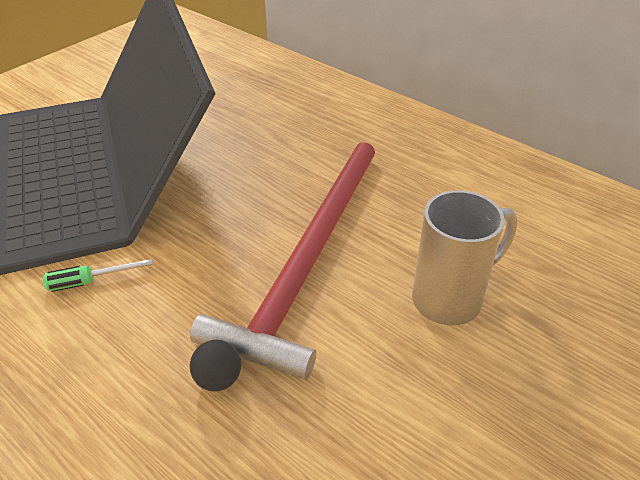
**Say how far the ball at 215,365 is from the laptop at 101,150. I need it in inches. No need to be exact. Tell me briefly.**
Around 15 inches, point to point.

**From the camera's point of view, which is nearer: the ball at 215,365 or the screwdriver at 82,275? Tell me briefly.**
The closer one is the ball.

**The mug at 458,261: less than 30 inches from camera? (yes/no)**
yes

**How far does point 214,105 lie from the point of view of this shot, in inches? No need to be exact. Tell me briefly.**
Point 214,105 sits about 34 inches away.

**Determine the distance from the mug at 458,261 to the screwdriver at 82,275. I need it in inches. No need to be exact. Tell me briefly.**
They're about 14 inches apart.

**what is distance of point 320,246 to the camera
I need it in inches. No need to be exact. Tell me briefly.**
25 inches.

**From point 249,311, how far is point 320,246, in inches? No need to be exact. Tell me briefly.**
Estimated: 4 inches.

